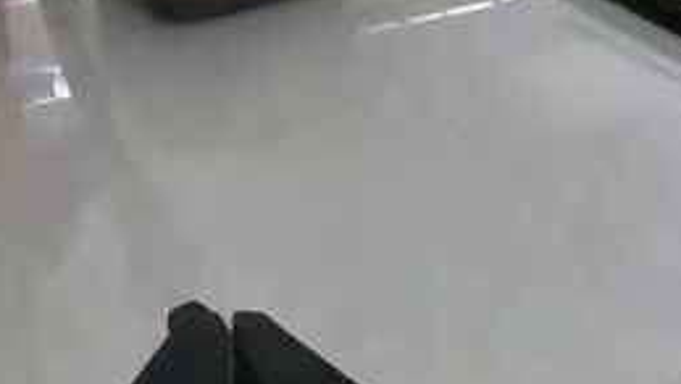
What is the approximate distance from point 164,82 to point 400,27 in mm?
133

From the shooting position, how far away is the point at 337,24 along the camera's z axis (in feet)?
1.544

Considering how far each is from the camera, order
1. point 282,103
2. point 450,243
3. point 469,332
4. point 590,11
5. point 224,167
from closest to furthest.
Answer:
point 469,332 < point 450,243 < point 224,167 < point 282,103 < point 590,11

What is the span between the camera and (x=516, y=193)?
347mm

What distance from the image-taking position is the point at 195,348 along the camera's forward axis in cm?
9.0

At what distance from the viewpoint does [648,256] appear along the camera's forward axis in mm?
318

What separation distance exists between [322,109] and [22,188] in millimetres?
141

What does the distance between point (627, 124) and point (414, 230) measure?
0.392ft

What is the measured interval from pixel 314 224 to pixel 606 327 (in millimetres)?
104

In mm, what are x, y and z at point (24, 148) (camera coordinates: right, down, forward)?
(-142, -20, 367)

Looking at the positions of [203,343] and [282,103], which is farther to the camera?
[282,103]

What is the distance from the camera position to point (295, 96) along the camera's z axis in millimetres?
408

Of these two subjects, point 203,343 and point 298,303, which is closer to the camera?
point 203,343

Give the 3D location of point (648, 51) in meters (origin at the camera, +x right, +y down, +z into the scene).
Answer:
(0.142, -0.067, 0.446)

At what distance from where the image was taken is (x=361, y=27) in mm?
470

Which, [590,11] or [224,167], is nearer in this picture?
[224,167]

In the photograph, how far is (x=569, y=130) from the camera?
38.6cm

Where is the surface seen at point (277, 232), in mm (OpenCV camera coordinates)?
(-25, 15, 322)

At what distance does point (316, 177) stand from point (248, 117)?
0.058 m

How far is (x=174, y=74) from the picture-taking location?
425mm

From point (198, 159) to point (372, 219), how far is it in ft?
0.268

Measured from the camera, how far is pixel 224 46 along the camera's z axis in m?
0.450

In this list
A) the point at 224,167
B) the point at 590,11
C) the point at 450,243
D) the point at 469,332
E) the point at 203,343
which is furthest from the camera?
the point at 590,11
